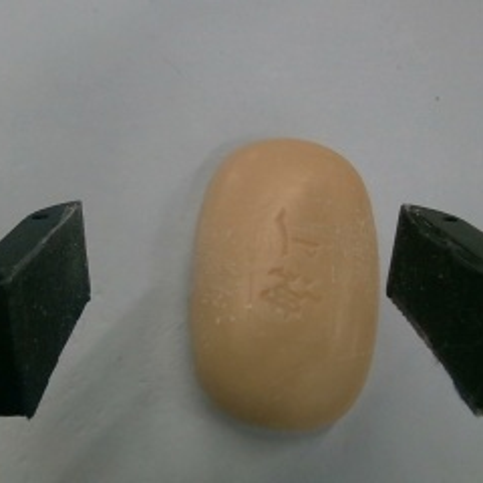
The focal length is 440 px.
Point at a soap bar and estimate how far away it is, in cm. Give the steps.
Location: (284, 296)
Edges: (284, 139), (284, 427)
Size in the image = 427 − 139 = 288 px
Real size ≈ 9.0 cm
Depth = focal length × real size / size in the image = 440 × 9.0 / 288 = 13.8 cm
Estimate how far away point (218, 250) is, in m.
0.133
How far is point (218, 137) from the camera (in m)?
0.168
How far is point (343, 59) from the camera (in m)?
0.181
